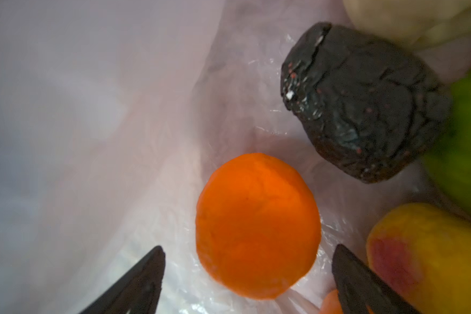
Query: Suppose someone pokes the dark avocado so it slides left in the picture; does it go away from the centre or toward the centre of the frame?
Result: toward the centre
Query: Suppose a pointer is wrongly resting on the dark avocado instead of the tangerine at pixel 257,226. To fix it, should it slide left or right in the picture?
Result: left
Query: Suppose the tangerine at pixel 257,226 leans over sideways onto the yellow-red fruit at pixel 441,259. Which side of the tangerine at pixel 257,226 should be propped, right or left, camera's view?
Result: right
